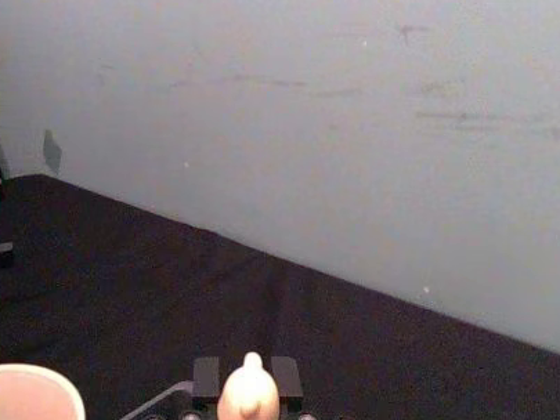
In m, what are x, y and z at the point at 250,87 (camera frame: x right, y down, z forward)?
(-0.028, -0.114, 0.503)

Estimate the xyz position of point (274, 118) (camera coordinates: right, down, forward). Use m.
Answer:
(-0.006, -0.084, 0.498)

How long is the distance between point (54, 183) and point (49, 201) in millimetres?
78

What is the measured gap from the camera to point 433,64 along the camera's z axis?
38.5 centimetres

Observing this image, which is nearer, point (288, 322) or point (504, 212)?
point (504, 212)

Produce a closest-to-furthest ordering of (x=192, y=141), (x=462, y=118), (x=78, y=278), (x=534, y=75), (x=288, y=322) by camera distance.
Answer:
(x=534, y=75), (x=462, y=118), (x=288, y=322), (x=78, y=278), (x=192, y=141)

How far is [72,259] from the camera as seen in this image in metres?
0.583

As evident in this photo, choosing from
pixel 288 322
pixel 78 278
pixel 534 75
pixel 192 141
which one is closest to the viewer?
pixel 534 75

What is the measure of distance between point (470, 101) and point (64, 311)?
38.2cm

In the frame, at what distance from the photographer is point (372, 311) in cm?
45.2

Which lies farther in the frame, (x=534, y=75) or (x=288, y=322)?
(x=288, y=322)

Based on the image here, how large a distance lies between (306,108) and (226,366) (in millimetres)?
223

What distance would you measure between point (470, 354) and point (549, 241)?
0.094 metres

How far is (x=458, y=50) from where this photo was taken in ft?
1.217

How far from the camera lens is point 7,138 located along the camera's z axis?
93.4cm

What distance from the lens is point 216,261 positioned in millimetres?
548

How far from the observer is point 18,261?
23.16 inches

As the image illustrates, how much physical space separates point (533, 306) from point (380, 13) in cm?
23.4

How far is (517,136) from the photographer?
368mm

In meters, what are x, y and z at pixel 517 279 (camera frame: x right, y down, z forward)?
(0.167, 0.049, 0.405)

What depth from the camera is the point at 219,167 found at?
576 mm

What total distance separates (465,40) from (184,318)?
30.2 cm
